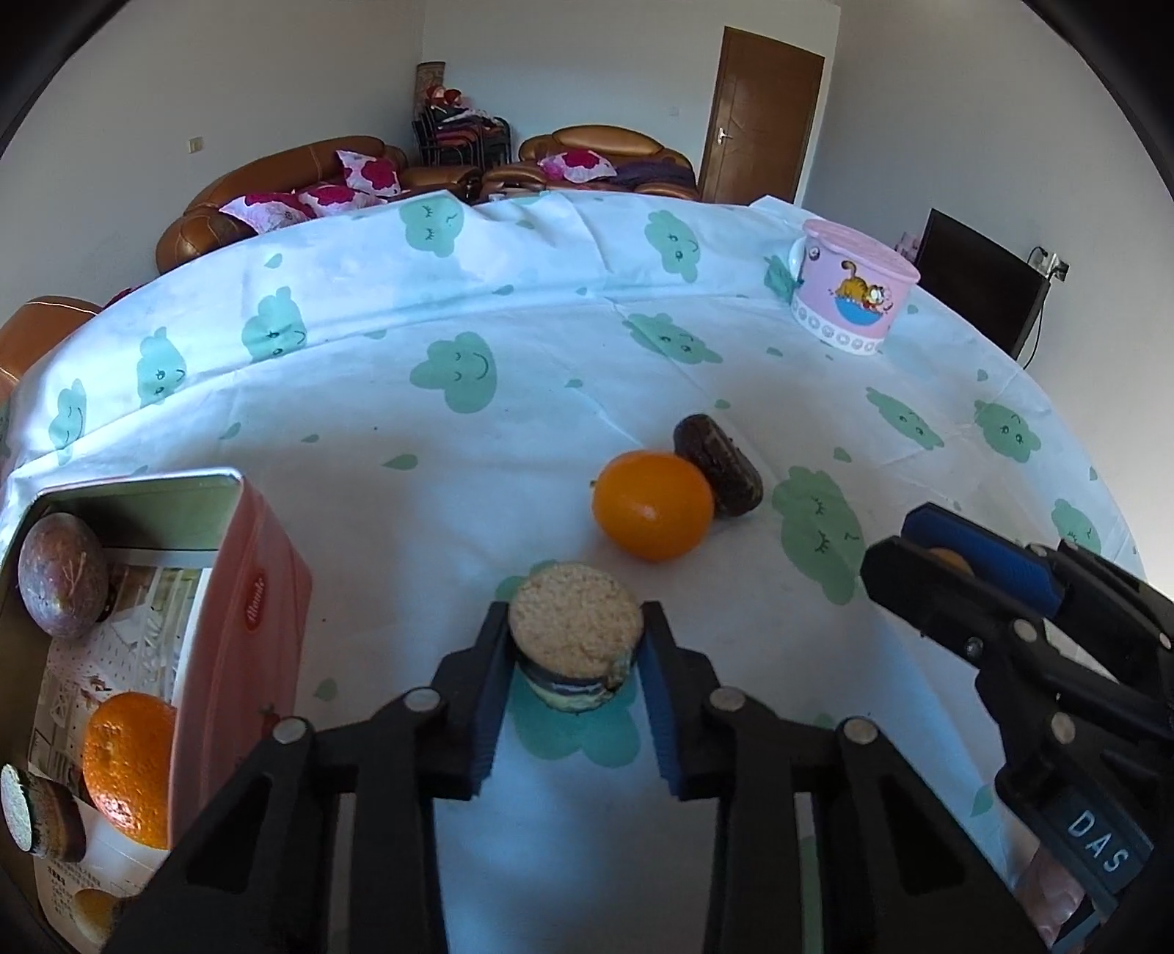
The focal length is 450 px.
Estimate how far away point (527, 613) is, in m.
0.11
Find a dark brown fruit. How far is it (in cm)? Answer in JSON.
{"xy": [719, 464], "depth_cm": 14.8}
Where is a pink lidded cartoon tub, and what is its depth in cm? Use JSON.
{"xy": [851, 286], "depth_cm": 25.2}
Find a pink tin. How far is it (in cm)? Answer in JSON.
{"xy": [243, 616], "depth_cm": 8.8}
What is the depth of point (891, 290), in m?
0.24
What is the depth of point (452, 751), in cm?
7.0
